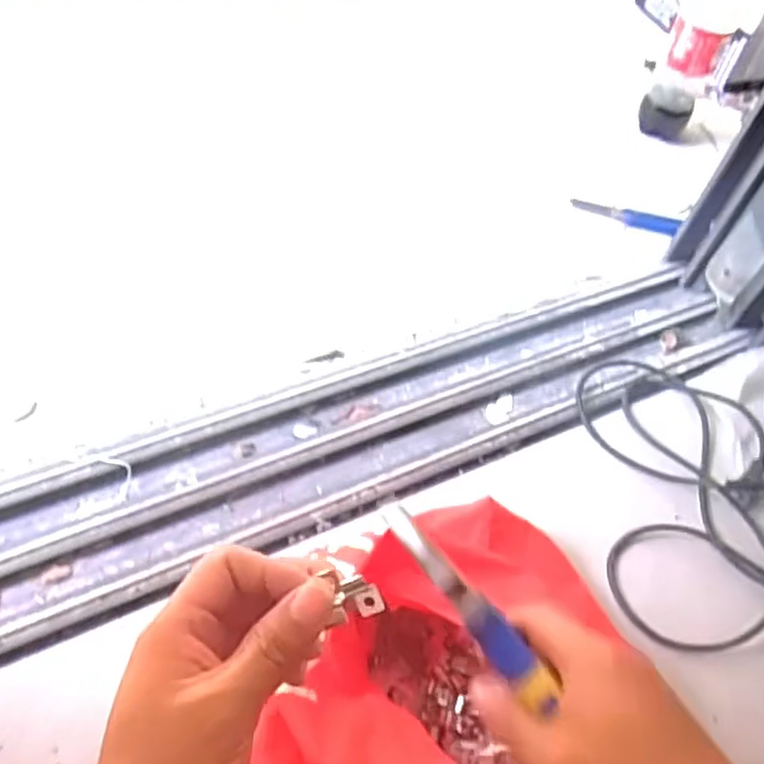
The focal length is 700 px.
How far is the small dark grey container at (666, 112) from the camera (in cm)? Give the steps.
Endpoints: (673, 86), (657, 138)
Actual span ~ 8.9 cm
Span in the image = sqrt((673 - 657)**2 + (138 - 86)**2) = 54 px
Distance = focal length * actual span / span in the image = 700 * 8.9 / 54 = 115.4 cm
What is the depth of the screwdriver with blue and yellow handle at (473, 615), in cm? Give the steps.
Endpoints: (383, 506), (555, 708)
Actual span ~ 12.9 cm
Span in the image = sqrt((555 - 383)**2 + (708 - 506)**2) = 265 px
Distance = focal length * actual span / span in the image = 700 * 12.9 / 265 = 34.1 cm
